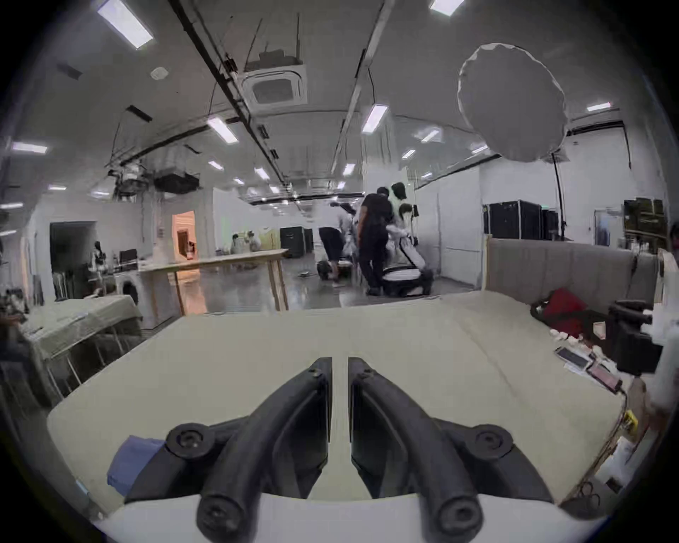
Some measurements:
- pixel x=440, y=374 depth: 0.46 m
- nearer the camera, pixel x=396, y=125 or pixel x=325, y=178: Pixel x=396, y=125
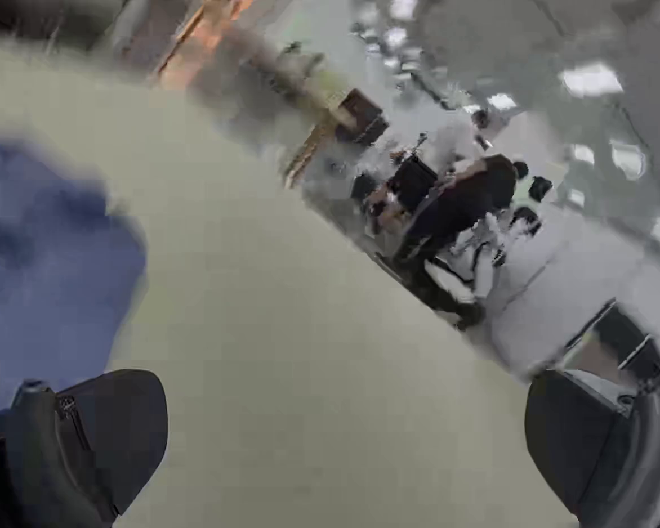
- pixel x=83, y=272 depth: 0.32 m
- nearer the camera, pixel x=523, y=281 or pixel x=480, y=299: Pixel x=480, y=299
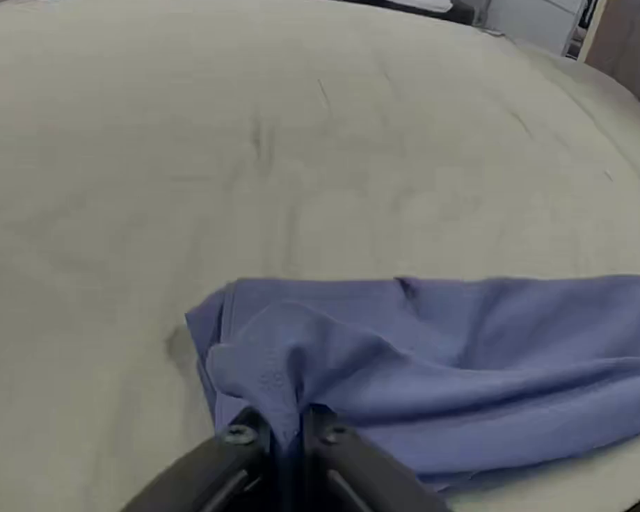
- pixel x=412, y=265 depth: 0.27 m
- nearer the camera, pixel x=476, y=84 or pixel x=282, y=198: Pixel x=282, y=198
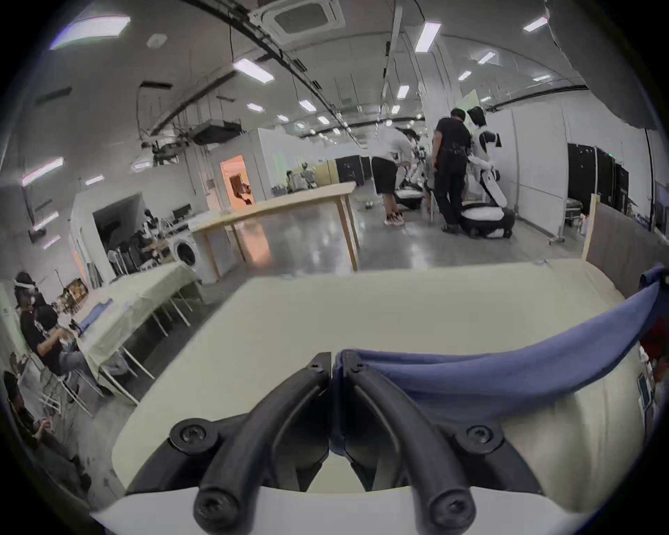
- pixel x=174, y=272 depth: 1.26 m
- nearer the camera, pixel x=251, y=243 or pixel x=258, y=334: Pixel x=258, y=334
